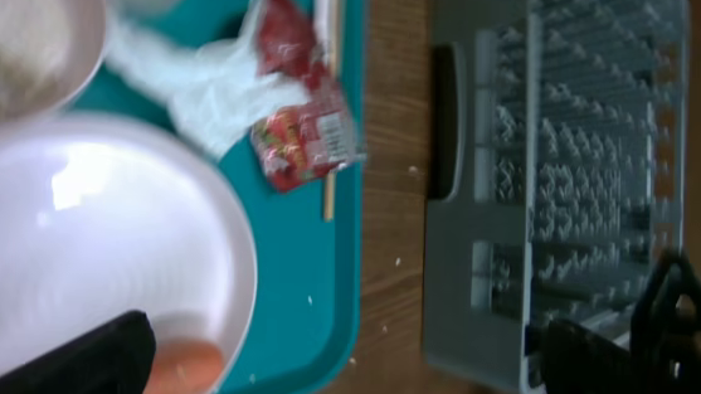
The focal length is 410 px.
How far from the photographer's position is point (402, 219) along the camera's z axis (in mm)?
387

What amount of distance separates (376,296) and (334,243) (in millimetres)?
72

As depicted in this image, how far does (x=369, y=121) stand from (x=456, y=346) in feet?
0.734

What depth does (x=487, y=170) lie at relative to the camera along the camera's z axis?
0.366 metres

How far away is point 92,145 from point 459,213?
0.976ft

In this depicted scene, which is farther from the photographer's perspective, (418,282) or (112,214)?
(418,282)

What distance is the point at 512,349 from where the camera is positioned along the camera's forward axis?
0.345 meters

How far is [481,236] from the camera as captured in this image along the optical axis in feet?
1.217

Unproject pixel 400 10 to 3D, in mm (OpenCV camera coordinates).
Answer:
(48, -177, 383)

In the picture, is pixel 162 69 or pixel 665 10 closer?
pixel 162 69

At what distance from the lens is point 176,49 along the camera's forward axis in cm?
25.3

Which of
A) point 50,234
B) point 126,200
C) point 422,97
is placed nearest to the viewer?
point 50,234

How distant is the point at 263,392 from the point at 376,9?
0.327m

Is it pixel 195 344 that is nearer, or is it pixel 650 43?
pixel 195 344

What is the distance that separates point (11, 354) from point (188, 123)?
146mm

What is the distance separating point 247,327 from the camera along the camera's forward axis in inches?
10.24

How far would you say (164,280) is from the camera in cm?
24.9

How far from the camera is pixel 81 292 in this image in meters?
0.223

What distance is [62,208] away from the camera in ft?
0.713

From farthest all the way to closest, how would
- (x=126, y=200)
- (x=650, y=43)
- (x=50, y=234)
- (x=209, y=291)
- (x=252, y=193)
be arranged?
1. (x=650, y=43)
2. (x=252, y=193)
3. (x=209, y=291)
4. (x=126, y=200)
5. (x=50, y=234)

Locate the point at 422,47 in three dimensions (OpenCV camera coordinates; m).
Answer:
(0.071, -0.149, 0.403)

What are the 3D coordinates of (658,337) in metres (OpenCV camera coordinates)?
(0.219, 0.100, 0.290)

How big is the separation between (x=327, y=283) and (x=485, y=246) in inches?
5.76
